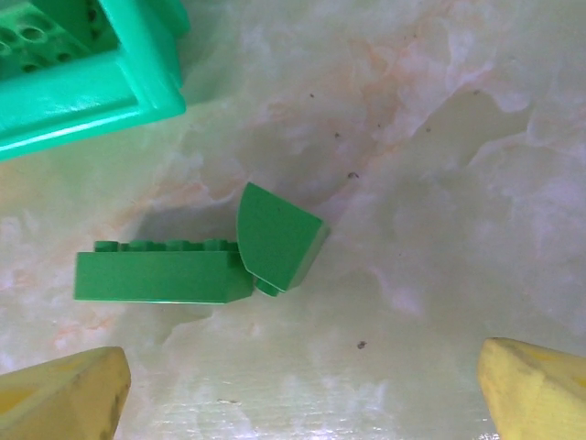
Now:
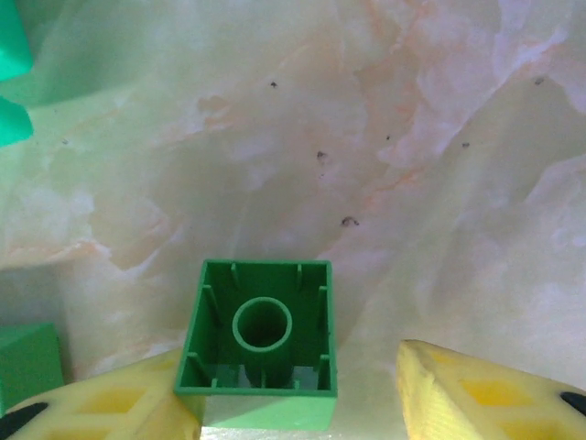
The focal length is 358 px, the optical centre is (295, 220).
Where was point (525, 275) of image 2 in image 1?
[469, 213]
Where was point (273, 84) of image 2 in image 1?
[311, 95]
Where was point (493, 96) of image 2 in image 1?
[446, 101]
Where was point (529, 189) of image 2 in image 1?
[471, 157]
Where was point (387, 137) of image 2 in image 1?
[378, 125]
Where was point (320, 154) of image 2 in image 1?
[336, 135]
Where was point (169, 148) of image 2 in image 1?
[249, 131]
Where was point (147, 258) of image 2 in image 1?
[230, 193]
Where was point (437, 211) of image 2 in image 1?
[409, 170]
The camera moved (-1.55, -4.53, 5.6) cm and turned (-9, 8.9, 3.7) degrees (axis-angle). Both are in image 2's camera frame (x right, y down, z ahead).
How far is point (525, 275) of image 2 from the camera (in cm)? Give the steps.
Match in image 1: (469, 213)
Lens distortion: small
Without the rotation = (469, 213) rotated by (9, -8.9, -3.7) degrees = (404, 149)
Disparity in y = 149 - 275 = -126 px
Pixels from centre = 149 - 220 = -71 px
Depth = (focal length × move down - pixels from centre × move ahead) / disparity = (358 × (-4.53) - (-71) × 5.6) / (-126) = (-1621.74 - (-397.6)) / (-126) = -1224.14 / (-126) = 9.7 cm
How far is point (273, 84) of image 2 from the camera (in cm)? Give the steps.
Match in image 1: (311, 95)
Lens distortion: small
Without the rotation = (311, 95) rotated by (9, -8.9, -3.7) degrees = (244, 27)
Disparity in y = 27 - 84 = -57 px
Pixels from centre = 27 - 220 = -193 px
Depth = (focal length × move down - pixels from centre × move ahead) / disparity = (358 × (-4.53) - (-193) × 5.6) / (-57) = (-1621.74 - (-1080.8)) / (-57) = -540.94 / (-57) = 9.5 cm
